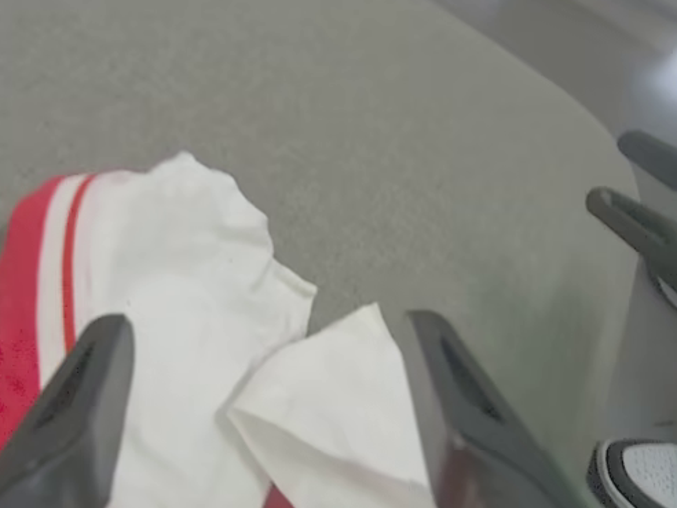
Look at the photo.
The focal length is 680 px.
The spot at pixel <395, 83> appears at a camera distance of 45.0 cm.
A straight line from the spot at pixel <132, 54> to the spot at pixel <193, 19> would be 5.8 cm long.
The camera depth at the spot at pixel <252, 391> is 24.3 cm.
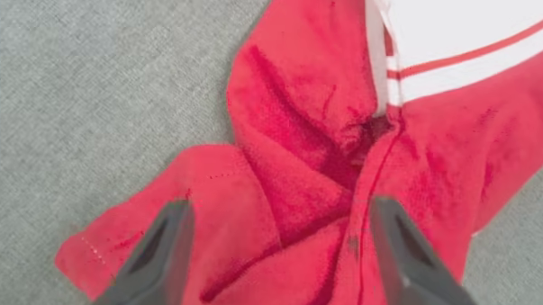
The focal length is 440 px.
The spot at pixel <425, 13> appears at a camera distance of 19.9 cm.
A straight line from the spot at pixel <243, 198> to the spot at pixel <91, 279> would be 7.7 cm long.
The camera depth at the spot at pixel <91, 279> is 20.3 cm.
